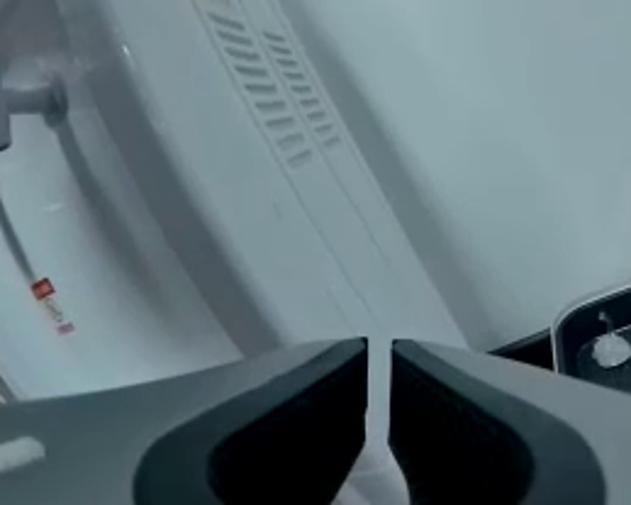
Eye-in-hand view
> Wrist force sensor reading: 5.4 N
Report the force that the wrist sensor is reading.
5.4 N
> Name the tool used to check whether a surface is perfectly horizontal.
A spirit level
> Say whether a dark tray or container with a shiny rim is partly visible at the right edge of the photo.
Yes, it is.
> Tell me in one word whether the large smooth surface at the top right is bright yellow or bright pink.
Neither
> Figure out whether the spot @ (171, 59) or point (266, 32) is nearer the camera. Use a full sentence.
Between point (266, 32) and the spot @ (171, 59), the one more in the foreground is the spot @ (171, 59).
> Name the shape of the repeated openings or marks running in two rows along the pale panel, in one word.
Slots
